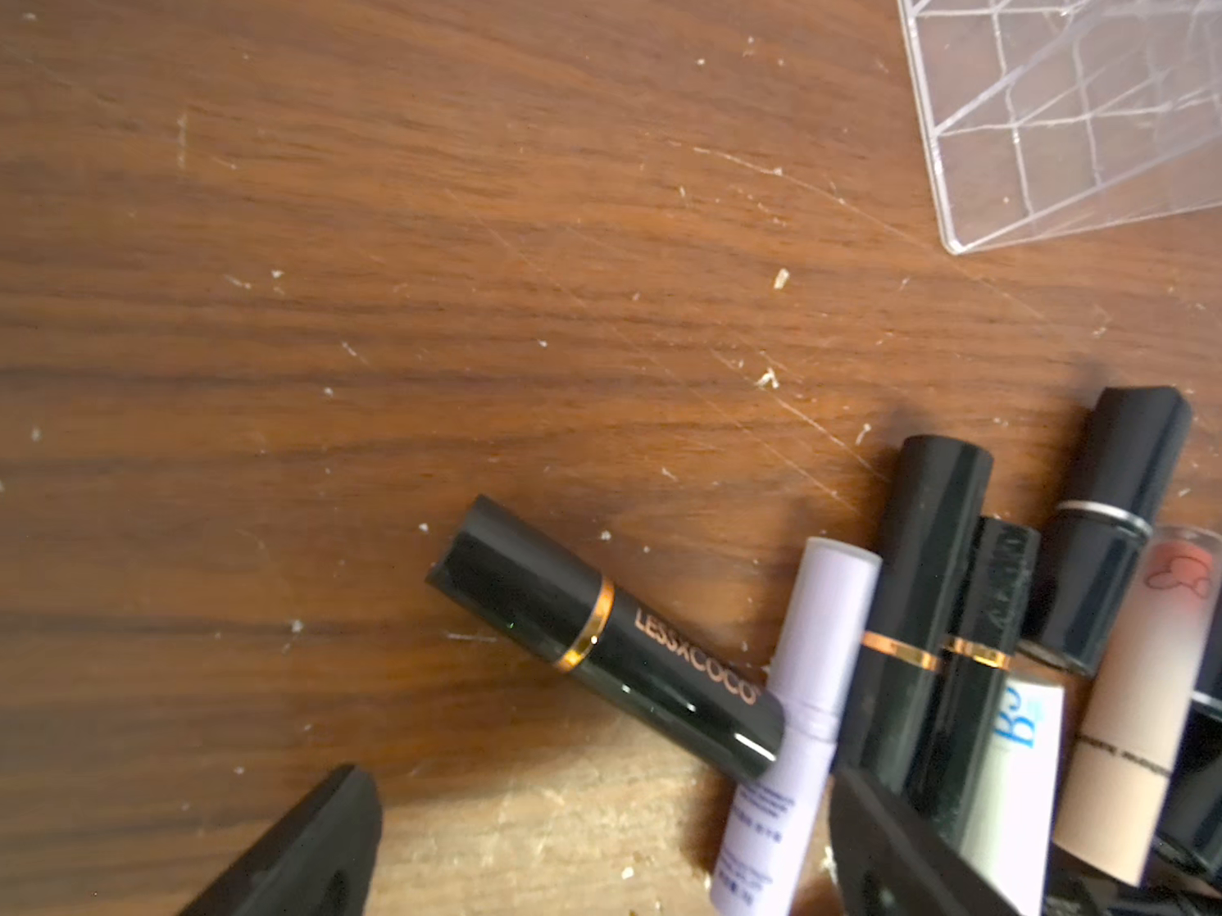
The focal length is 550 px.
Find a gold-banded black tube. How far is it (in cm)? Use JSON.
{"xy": [609, 647], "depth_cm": 10.9}
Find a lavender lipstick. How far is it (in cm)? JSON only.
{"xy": [788, 750], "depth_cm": 12.3}
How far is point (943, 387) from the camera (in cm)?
15.3
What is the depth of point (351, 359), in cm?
11.4
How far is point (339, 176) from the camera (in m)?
0.114
